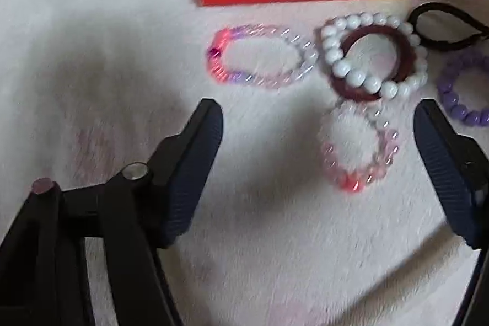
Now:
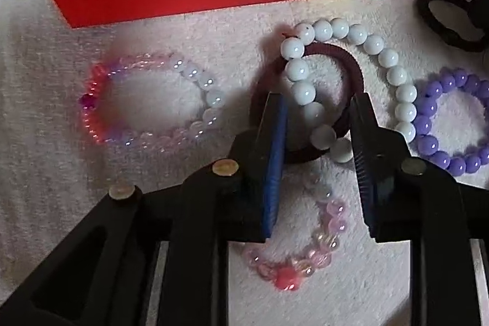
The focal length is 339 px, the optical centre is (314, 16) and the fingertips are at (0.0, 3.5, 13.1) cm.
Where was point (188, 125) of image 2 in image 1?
[290, 73]
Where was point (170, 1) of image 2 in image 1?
out of view
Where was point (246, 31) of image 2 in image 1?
[330, 15]
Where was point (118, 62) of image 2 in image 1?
[238, 29]
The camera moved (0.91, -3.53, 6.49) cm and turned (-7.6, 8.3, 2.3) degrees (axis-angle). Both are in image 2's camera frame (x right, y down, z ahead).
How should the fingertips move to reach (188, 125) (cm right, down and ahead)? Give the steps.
Match in image 1: (290, 73)
Lens distortion: too large to triangulate
Estimated depth ≈ 12.2 cm
Right of the camera ≈ -5.0 cm
Down from the camera ≈ 4.3 cm
Offset = (right, down, depth) - fingertips = (-5.0, 4.3, 12.2) - (0.0, 3.5, 13.1) = (-5.0, 0.8, -0.9) cm
Is that point where the fingertips would close? maybe
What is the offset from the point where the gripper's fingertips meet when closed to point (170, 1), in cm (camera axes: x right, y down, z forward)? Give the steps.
Match in image 1: out of view, so can't triangulate
Estimated depth ≈ 13.2 cm
Right of the camera ≈ -6.0 cm
Down from the camera ≈ -0.6 cm
Offset = (right, down, depth) - fingertips = (-6.0, -0.6, 13.2) - (0.0, 3.5, 13.1) = (-6.0, -4.1, 0.1) cm
Is that point where the fingertips would close? no
